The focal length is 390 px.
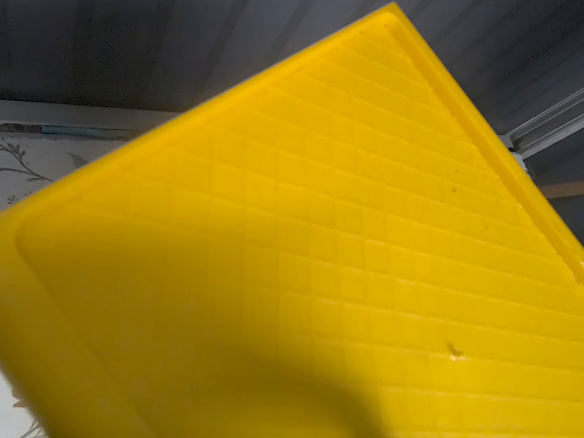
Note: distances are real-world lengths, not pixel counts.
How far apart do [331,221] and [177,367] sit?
6.0cm

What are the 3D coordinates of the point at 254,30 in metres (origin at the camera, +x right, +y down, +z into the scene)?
(-0.035, -0.150, 0.347)

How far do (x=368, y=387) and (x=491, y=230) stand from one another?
8.3 cm

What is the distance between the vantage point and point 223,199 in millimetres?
100

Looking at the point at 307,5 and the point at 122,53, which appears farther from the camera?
the point at 307,5

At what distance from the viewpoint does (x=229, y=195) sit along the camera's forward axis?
4.00 inches

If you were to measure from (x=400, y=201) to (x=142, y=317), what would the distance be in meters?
0.092

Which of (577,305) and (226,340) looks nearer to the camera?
(226,340)

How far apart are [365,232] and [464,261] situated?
4.0 cm

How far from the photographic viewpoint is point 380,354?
4.19 inches

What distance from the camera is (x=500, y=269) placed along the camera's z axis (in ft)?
0.492

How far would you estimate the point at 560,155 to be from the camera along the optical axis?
731 mm

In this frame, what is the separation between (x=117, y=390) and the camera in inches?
2.63

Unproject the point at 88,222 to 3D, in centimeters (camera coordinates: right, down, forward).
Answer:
(-4.3, 0.1, 7.8)

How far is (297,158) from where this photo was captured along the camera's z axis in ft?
0.392

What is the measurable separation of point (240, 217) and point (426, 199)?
0.237ft

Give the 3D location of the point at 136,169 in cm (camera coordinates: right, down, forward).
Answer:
(-3.8, -1.1, 9.1)

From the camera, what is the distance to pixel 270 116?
122mm

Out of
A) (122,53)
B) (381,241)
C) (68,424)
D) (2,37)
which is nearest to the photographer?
(68,424)

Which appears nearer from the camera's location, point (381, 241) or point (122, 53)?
point (381, 241)

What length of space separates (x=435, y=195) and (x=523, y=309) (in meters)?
0.046

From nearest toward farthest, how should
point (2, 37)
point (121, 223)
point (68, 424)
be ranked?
point (68, 424)
point (121, 223)
point (2, 37)

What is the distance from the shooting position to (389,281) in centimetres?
12.0
